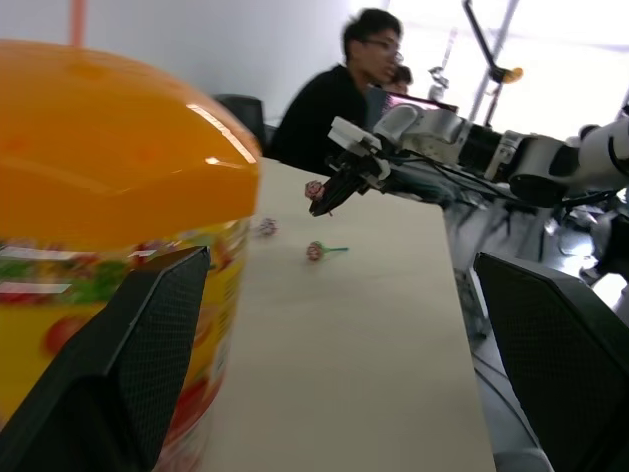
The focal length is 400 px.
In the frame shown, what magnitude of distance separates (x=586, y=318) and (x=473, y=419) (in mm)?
303

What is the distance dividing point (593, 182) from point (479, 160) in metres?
0.12

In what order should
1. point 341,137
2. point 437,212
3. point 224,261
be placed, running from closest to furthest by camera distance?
point 224,261
point 341,137
point 437,212

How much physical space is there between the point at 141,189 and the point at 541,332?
10.1 centimetres

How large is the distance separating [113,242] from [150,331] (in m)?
0.05

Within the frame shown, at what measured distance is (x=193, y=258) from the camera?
0.09 m

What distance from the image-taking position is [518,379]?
8.2 centimetres

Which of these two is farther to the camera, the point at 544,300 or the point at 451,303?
the point at 451,303

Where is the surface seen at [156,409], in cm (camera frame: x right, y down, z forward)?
(-2.8, 3.1, 6.9)

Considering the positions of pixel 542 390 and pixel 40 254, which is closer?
pixel 542 390

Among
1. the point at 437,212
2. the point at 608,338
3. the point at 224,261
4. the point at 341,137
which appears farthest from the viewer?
the point at 437,212

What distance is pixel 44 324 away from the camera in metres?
0.11

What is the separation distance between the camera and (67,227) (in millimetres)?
101

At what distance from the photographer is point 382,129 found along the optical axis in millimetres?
503

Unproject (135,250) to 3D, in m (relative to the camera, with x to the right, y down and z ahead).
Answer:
(-0.051, 0.004, 0.111)

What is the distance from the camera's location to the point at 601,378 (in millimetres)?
61

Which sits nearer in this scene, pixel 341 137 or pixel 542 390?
pixel 542 390

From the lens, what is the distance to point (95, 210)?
10.2cm

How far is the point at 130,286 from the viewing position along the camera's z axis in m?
0.07

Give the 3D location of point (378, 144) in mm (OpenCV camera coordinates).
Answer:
(76, -108, 472)

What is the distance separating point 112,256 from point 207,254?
29 millimetres

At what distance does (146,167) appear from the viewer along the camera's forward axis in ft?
0.36

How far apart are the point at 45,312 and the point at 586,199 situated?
53.1 cm
